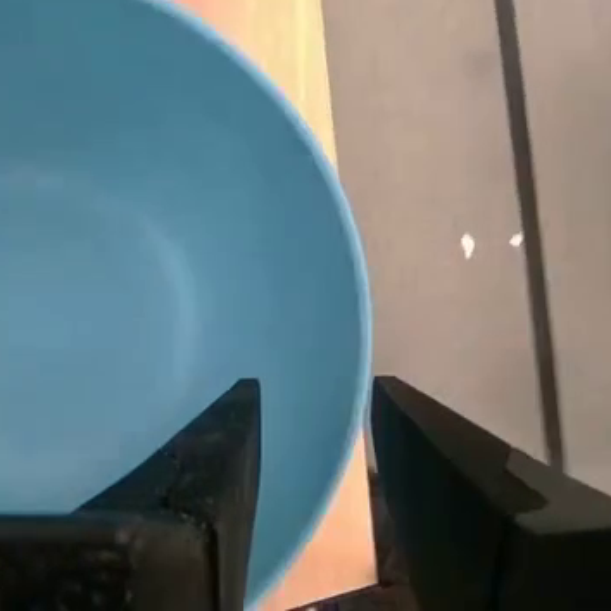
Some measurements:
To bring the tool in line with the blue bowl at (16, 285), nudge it left.
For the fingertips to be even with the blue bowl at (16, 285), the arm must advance 70 millimetres.
